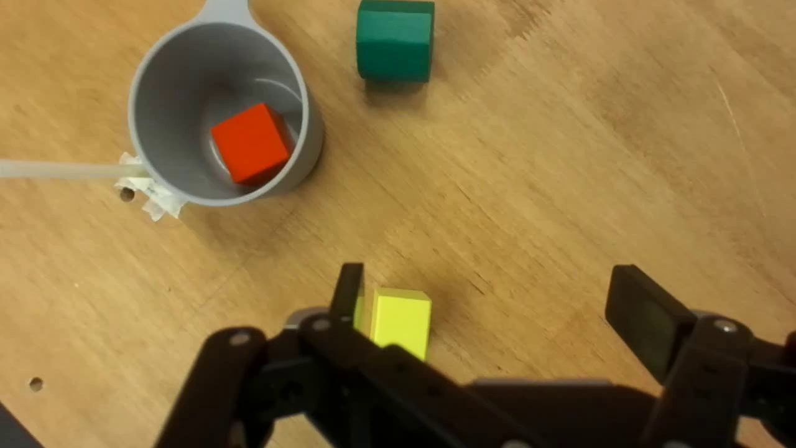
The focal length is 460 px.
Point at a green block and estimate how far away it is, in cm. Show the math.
Pixel: (395, 43)
Edge pixels: (355, 40), (432, 43)
Apparent size = √((432 − 355)² + (43 − 40)²) = 77 px
True size ≈ 3.8 cm
Distance from the camera = focal length × true size ÷ apparent size = 460 × 3.8 ÷ 77 = 22.7 cm
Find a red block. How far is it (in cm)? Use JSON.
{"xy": [250, 143], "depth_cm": 23.6}
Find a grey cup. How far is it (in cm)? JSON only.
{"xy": [177, 77], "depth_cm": 23.2}
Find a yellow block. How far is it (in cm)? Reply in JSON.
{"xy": [402, 320], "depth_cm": 23.4}
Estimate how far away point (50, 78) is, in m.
0.278
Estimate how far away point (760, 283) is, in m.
0.253
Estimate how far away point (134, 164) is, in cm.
25.1
